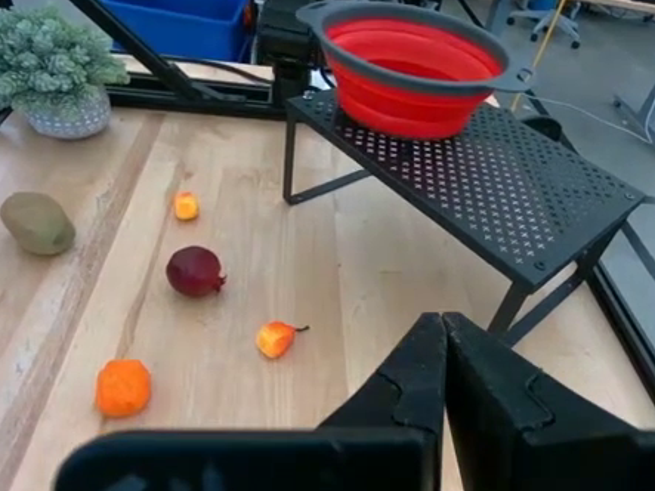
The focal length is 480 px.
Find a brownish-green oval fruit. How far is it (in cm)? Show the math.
Location: (33, 216)
Edges: (15, 192), (60, 252)
Size in pixels = √((60 - 15)² + (252 - 192)²) = 75 px
Actual size ≈ 7.2 cm
Depth = focal length · actual size / size in pixels = 480 · 7.2 / 75 = 46.1 cm
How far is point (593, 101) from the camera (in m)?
3.334
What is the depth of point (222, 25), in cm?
217.8
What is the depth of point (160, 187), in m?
0.572
